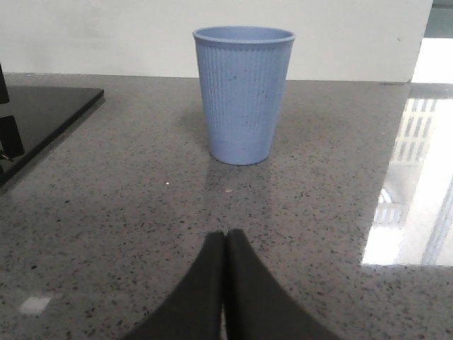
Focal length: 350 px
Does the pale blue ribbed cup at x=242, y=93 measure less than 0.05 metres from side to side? no
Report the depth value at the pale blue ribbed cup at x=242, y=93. I'd estimate 265 millimetres.
